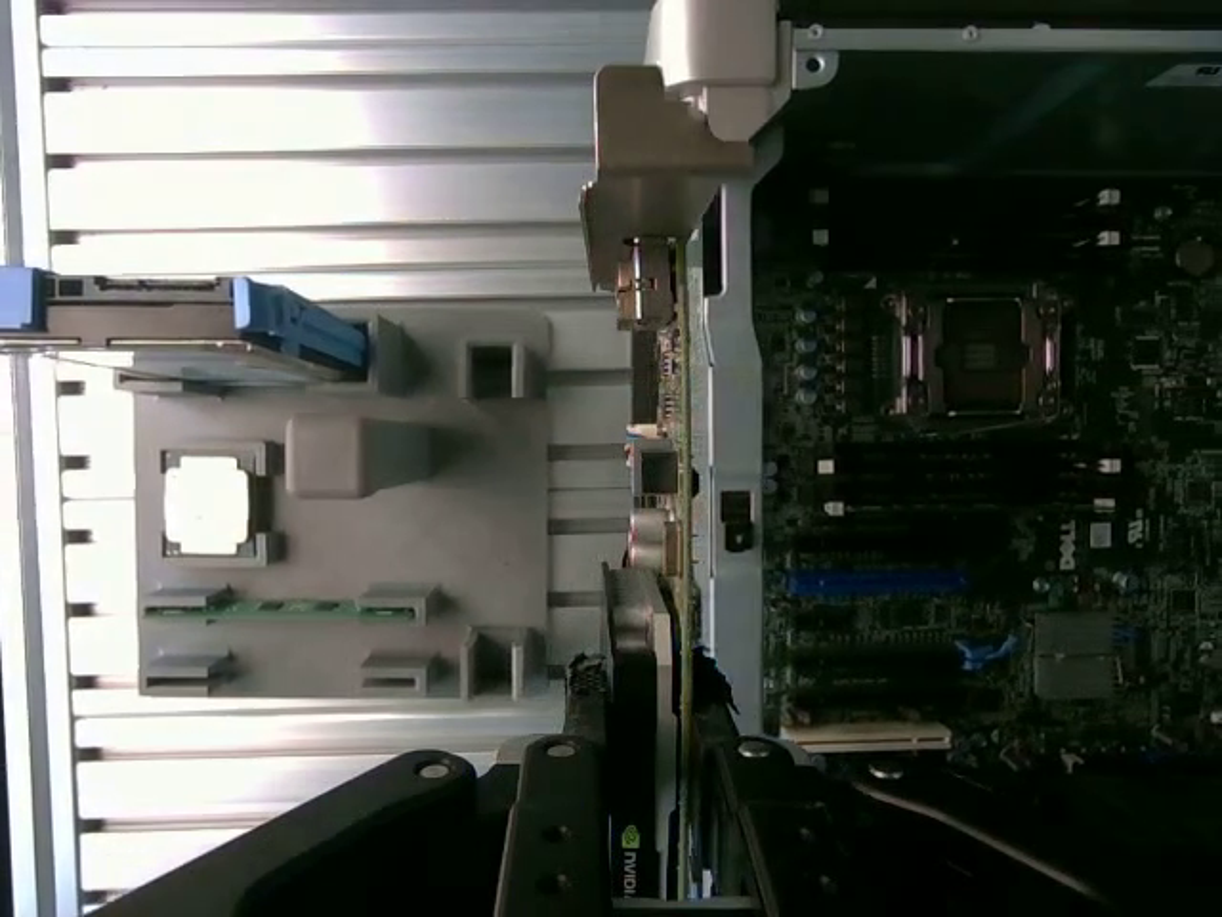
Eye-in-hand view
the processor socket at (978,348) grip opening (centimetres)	8.4
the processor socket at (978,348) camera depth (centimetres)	38.6
